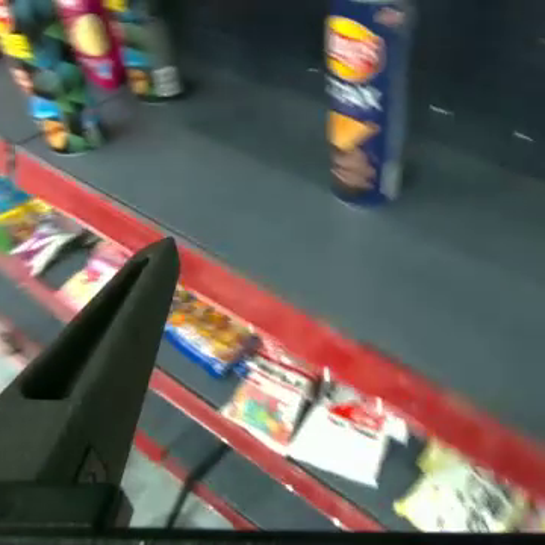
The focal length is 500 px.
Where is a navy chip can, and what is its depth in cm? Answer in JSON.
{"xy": [368, 23], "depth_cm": 35.8}
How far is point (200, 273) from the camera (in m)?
0.45
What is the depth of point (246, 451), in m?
0.80
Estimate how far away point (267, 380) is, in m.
0.80
